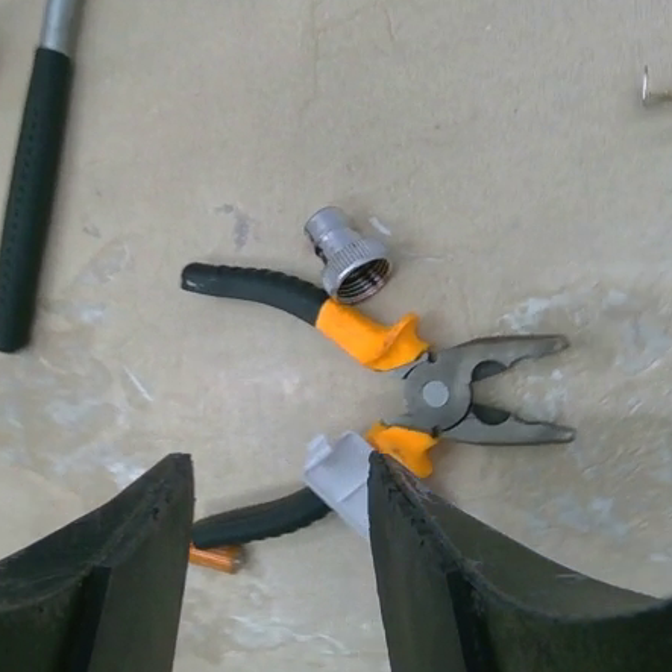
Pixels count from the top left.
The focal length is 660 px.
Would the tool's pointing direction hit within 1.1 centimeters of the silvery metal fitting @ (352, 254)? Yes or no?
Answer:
no
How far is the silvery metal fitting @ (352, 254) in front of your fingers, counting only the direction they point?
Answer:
~7.9 centimeters
